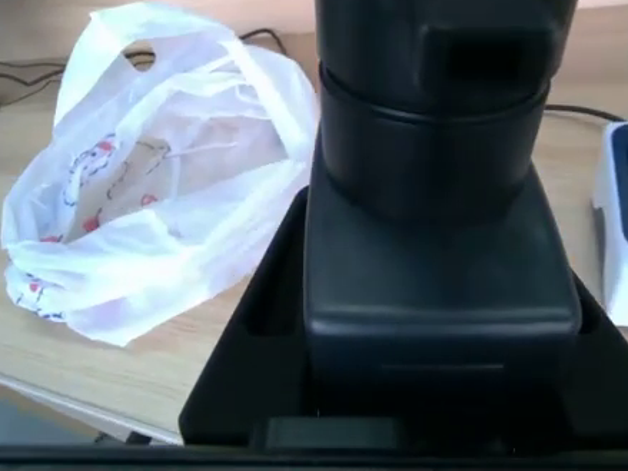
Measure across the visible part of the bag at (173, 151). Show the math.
Physical size ≈ 31.1 cm
Opposite edges: (89, 336), (229, 30)
Apparent size = √((229 - 89)² + (336 - 30)²) = 337 px
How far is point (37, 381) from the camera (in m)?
0.367
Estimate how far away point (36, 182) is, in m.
0.444
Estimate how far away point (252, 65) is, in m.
0.459
